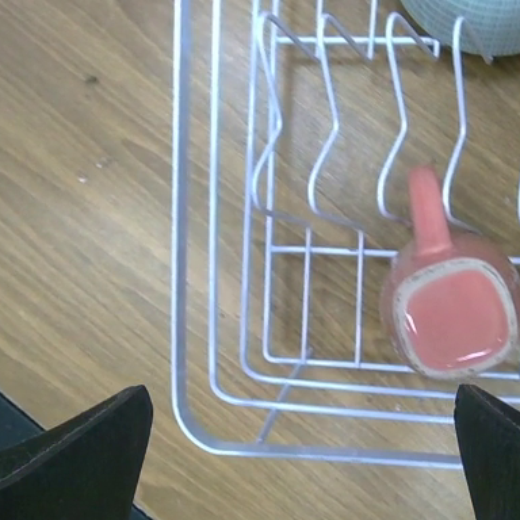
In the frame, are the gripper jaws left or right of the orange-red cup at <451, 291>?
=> Left.
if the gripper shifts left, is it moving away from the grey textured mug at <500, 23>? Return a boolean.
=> True
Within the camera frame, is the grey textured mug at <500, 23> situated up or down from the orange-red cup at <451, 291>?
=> Up.
